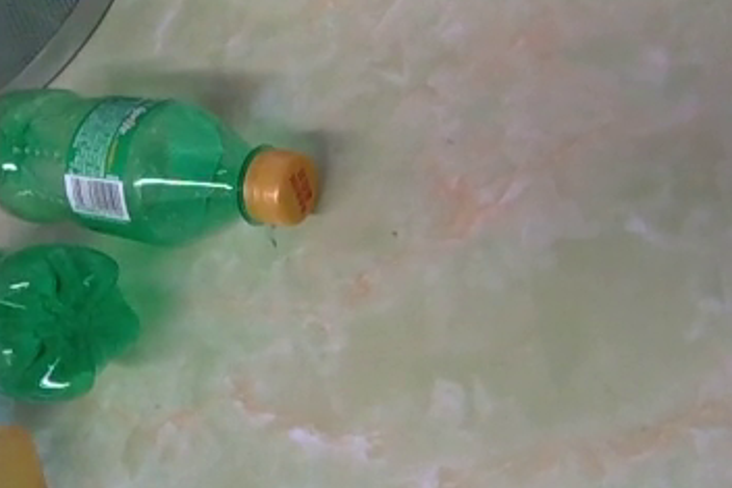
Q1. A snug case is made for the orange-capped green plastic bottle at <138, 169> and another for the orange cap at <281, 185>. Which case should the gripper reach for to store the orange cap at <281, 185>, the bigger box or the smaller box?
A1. The smaller box

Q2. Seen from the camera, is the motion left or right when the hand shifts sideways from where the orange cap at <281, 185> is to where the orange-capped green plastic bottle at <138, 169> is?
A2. Left

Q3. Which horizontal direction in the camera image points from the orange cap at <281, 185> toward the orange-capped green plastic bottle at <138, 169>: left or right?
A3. Left

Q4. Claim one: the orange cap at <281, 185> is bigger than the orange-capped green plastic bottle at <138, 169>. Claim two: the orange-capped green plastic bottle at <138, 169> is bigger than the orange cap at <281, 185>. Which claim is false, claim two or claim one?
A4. Claim one

